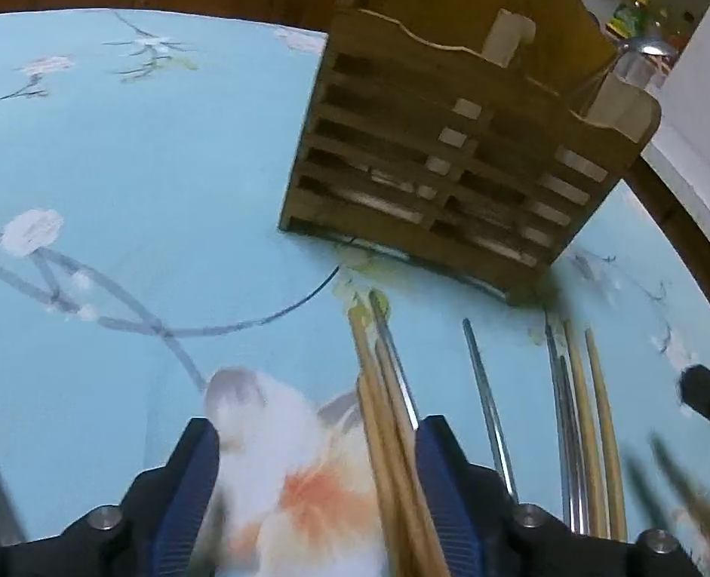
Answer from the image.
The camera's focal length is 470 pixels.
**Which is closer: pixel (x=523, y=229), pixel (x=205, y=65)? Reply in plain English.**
Pixel (x=523, y=229) is in front.

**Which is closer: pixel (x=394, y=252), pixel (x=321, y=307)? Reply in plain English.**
Pixel (x=321, y=307) is in front.

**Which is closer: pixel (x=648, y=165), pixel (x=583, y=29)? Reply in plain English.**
Pixel (x=583, y=29) is in front.

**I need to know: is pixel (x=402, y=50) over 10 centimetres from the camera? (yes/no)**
Yes

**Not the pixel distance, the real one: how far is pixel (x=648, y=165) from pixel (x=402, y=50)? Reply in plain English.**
The distance is about 51.9 centimetres.

